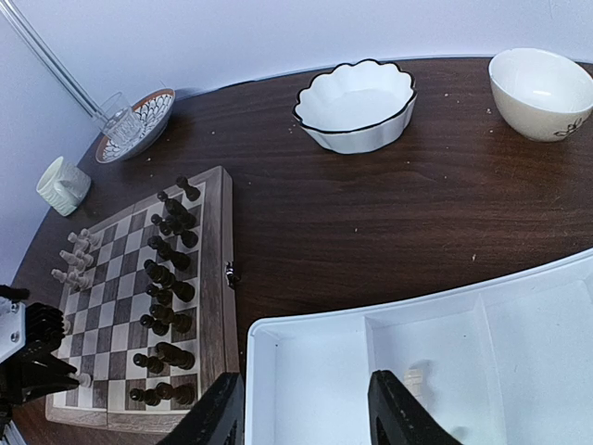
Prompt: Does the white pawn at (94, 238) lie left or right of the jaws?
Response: Left, judging by the image.

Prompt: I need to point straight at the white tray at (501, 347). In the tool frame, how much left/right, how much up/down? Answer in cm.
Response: The alignment correction needed for the white tray at (501, 347) in the gripper frame is 14.0 centimeters to the right and 6.7 centimeters down.

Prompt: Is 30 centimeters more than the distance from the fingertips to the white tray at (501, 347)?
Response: Yes.

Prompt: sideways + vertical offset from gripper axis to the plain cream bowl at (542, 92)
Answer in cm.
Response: The in-plane displacement from the gripper axis to the plain cream bowl at (542, 92) amounts to 26.5 centimeters to the right and 11.4 centimeters up.

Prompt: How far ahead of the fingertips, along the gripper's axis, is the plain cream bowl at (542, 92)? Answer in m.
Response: Estimated 0.230 meters.

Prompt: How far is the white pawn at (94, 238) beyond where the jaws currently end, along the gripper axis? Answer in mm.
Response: Roughly 272 millimeters ahead of the tips.

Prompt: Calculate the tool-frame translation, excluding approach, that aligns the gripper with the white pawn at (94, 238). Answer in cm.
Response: The sideways and vertical offset from the gripper's axis to the white pawn at (94, 238) is 29.4 centimeters to the left and 8.8 centimeters down.

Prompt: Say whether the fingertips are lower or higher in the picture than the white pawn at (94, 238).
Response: The fingertips are lower in the picture.

